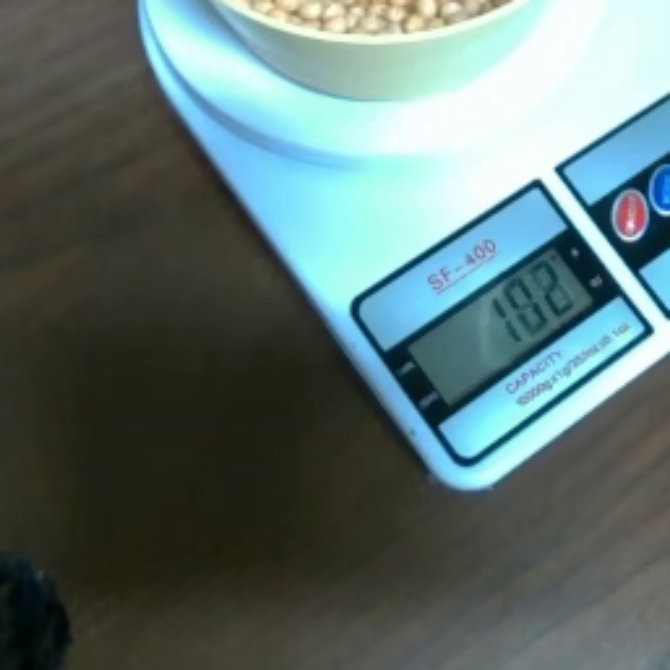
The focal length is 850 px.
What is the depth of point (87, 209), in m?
0.262
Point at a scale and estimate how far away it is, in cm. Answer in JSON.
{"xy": [522, 222], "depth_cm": 24.5}
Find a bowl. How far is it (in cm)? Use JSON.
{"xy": [384, 66], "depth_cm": 21.5}
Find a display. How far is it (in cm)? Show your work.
Location: (535, 301)
Edge pixels: (427, 375), (571, 276)
Apparent size = sqrt((571 - 427)^2 + (375 - 276)^2) = 175 px
Actual size: about 5.0 cm
Depth = focal length * actual size / apparent size = 850 * 5.0 / 175 = 24.3 cm
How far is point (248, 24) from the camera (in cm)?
20.6
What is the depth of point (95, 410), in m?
0.240
